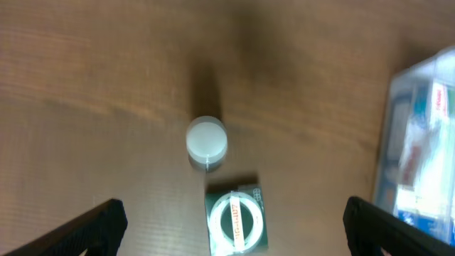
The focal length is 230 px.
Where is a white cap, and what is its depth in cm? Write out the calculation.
Pixel: (206, 131)
Opposite edges: (186, 142), (227, 142)
Span in pixels = 227 - 186 = 41 px
Real span ≈ 2.9 cm
Depth = focal length · real span / span in pixels = 230 · 2.9 / 41 = 16.3 cm
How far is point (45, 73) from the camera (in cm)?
26.5
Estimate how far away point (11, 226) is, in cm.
24.7
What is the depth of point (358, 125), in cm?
29.3
